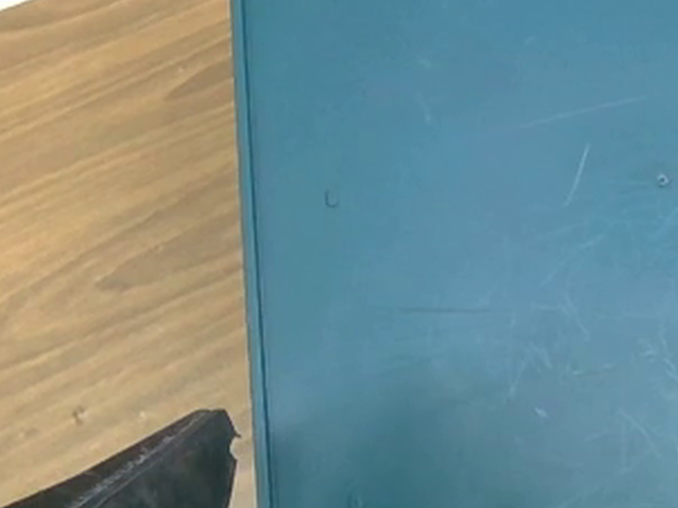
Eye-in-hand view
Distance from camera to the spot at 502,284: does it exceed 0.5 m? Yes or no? No.
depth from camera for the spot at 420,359 It's 0.225 m away.
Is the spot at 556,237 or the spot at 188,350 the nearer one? Going with the spot at 556,237.
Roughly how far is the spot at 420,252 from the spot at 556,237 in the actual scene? Roughly 0.037 m.
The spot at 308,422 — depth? Estimated at 0.221 m.
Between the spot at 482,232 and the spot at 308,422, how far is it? Estimated: 0.068 m.
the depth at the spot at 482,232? Maybe 0.234 m.
